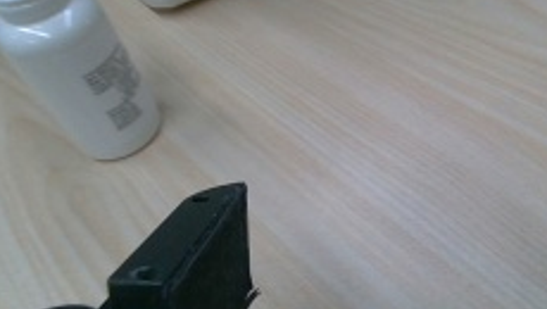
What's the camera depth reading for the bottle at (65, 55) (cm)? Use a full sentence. From the viewpoint of this photo, the bottle at (65, 55) is 16.3 cm away.
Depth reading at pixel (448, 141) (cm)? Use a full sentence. The z-distance from the camera to pixel (448, 141) is 16.7 cm.
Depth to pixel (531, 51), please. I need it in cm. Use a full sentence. The estimated depth of pixel (531, 51) from the camera is 18.5 cm.
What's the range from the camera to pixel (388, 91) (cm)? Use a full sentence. The distance from the camera to pixel (388, 91) comes out to 18.8 cm.
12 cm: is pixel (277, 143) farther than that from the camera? yes
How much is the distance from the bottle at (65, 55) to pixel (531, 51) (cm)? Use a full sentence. The direct distance between the bottle at (65, 55) and pixel (531, 51) works out to 15.9 cm.
